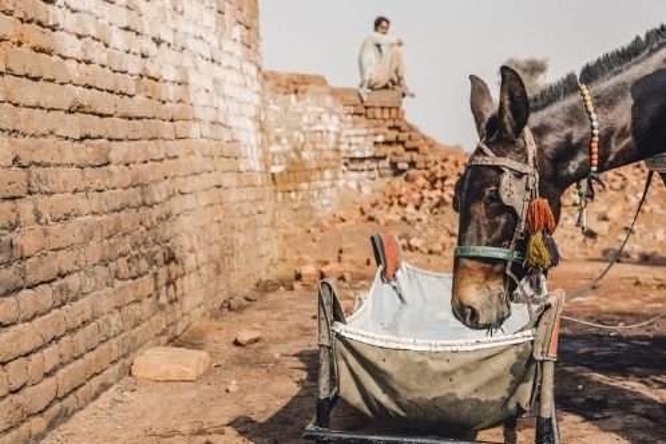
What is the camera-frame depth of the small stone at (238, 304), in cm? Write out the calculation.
Edges: (228, 309), (247, 299)
Physical span across the view ≈ 24.3 cm
Apparent span = √((247 - 228)² + (309 - 299)²) = 21 px
Focal length ≈ 720 px
Distance from the camera = focal length · physical span / apparent span = 720 · 24.3 / 21 = 833.1 cm
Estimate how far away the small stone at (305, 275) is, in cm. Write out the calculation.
Edges: (293, 274), (320, 274)
Physical span across the view ≈ 35.4 cm
Apparent span = 320 - 293 = 27 px
Distance from the camera = focal length · physical span / apparent span = 720 · 35.4 / 27 = 944.0 cm
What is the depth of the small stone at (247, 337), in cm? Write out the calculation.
Edges: (234, 337), (260, 338)
Physical span across the view ≈ 23.4 cm
Apparent span = √((260 - 234)² + (338 - 337)²) = 26 px
Distance from the camera = focal length · physical span / apparent span = 720 · 23.4 / 26 = 648.0 cm
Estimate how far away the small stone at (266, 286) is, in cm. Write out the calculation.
Edges: (255, 287), (280, 284)
Physical span across the view ≈ 32.5 cm
Apparent span = √((280 - 255)² + (287 - 284)²) = 25 px
Distance from the camera = focal length · physical span / apparent span = 720 · 32.5 / 25 = 936.0 cm
